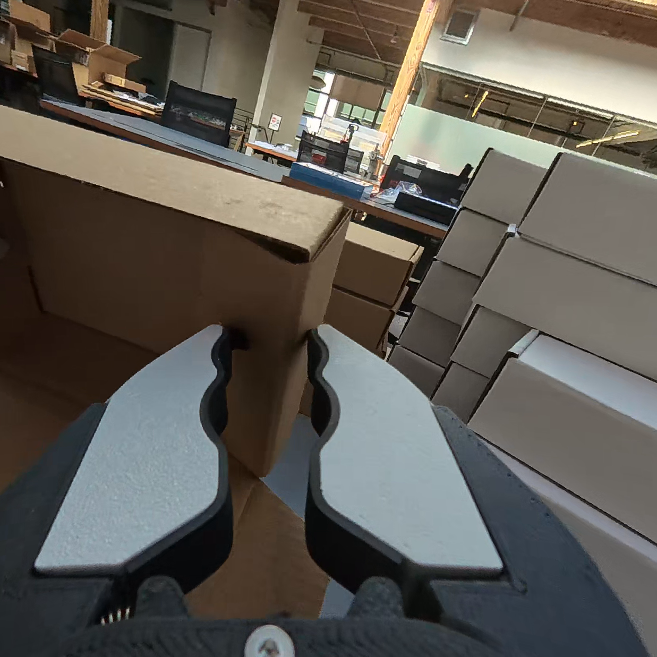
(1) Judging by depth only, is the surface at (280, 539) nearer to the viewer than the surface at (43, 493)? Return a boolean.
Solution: False
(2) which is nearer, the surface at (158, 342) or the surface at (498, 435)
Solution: surface at (158, 342)
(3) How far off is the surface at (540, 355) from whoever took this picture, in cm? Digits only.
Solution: 27.8
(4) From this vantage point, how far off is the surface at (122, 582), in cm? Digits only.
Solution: 5.6
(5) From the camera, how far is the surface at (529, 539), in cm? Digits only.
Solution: 7.0
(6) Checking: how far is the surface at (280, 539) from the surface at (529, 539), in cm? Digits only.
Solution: 11.4
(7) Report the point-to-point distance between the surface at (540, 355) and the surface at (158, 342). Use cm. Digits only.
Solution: 22.3
